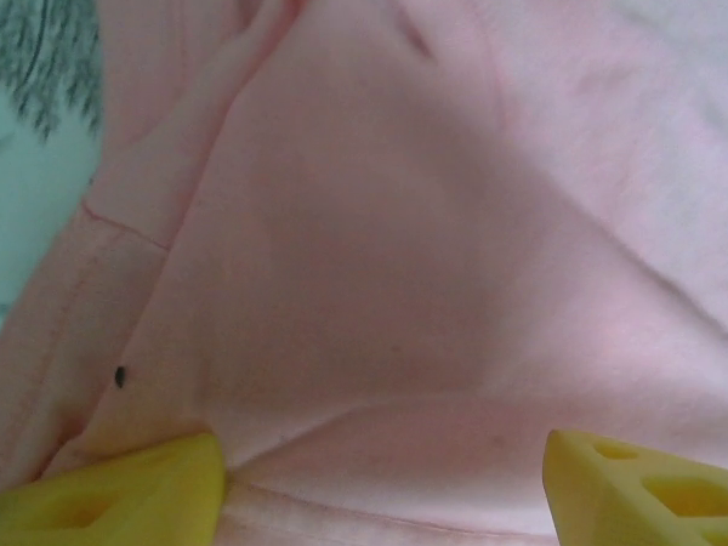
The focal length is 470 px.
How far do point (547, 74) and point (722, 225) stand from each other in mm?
82

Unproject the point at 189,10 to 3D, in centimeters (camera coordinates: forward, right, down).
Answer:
(9.1, -3.3, -5.0)

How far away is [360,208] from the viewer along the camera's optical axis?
0.103m

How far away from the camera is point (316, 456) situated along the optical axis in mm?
102

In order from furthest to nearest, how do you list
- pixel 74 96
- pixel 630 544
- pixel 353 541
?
pixel 353 541, pixel 74 96, pixel 630 544

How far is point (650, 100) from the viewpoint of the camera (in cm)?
13.6

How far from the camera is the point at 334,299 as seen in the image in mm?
102

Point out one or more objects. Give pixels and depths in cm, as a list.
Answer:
- pink cloth (380, 291): 10.5 cm

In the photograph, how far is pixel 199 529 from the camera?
8.5 centimetres

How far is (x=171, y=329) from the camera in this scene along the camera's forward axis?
9.2 cm

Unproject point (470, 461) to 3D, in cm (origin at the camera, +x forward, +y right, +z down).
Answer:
(11.4, 2.6, 4.6)

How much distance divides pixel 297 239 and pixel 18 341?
0.053m

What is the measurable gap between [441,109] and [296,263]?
0.162 ft

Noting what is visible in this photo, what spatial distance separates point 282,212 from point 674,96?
12.4 cm

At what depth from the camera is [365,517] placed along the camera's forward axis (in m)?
0.106

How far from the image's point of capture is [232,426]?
0.309 feet

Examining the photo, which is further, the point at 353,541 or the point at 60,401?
the point at 353,541

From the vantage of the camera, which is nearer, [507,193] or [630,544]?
[630,544]
